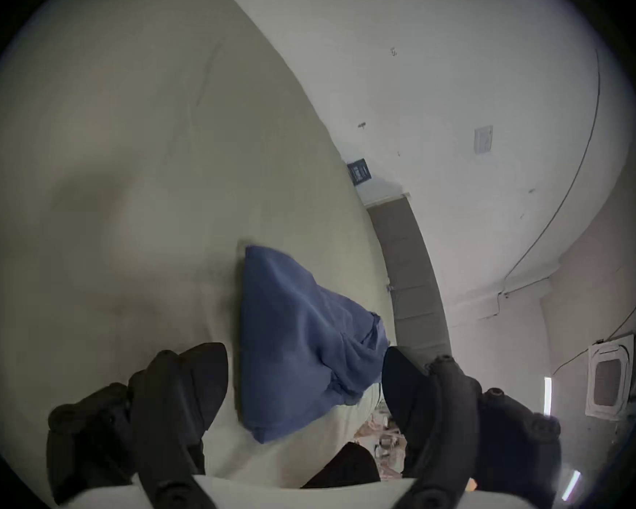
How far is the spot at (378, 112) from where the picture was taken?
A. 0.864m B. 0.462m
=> A
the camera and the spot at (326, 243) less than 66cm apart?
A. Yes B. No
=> A
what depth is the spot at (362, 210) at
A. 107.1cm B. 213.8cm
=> A
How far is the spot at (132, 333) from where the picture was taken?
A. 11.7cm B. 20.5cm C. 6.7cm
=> C
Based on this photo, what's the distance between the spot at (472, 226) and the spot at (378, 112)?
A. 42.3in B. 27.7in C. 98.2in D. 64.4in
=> D
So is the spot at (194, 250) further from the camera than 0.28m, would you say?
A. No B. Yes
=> A
